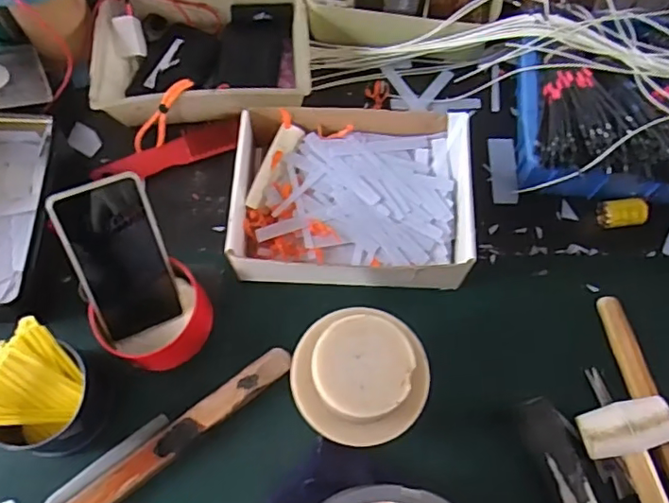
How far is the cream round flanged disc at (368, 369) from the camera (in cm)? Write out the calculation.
Edge pixels: (289, 377), (431, 377)
Physical span ≈ 11.4 cm
Span in the image = 431 − 289 = 142 px
Focal length ≈ 570 px
Depth = focal length × physical span ÷ span in the image = 570 × 11.4 ÷ 142 = 45.8 cm
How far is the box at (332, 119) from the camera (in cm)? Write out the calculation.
Edge pixels: (230, 199), (474, 199)
Physical span ≈ 26.1 cm
Span in the image = 474 − 230 = 244 px
Depth = focal length × physical span ÷ span in the image = 570 × 26.1 ÷ 244 = 61.0 cm
